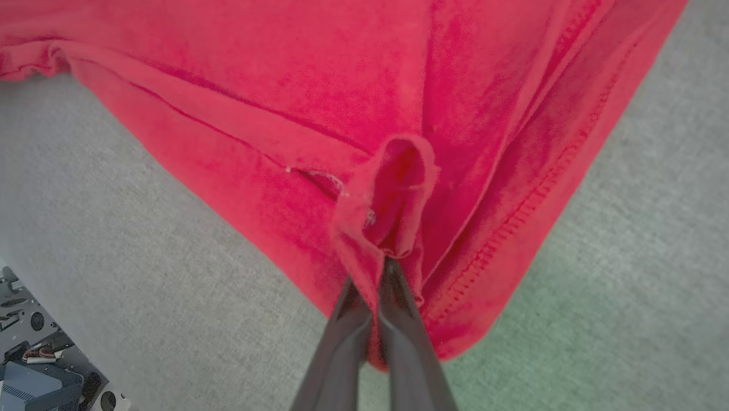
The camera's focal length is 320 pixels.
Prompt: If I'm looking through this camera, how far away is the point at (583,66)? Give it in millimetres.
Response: 100 mm.

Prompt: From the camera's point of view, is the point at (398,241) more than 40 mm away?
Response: Yes.

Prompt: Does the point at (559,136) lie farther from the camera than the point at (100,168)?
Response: No.

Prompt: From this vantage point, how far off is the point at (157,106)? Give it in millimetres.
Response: 135 mm.

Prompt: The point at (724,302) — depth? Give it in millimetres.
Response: 94 mm.

